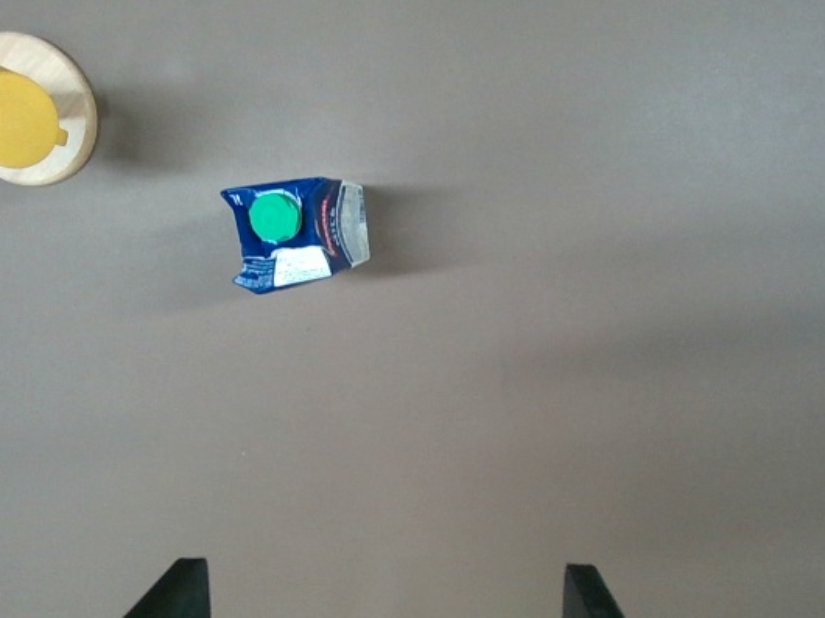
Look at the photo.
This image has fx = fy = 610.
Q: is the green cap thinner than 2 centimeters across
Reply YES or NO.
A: NO.
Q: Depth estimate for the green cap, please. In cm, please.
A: 39.1 centimeters, roughly.
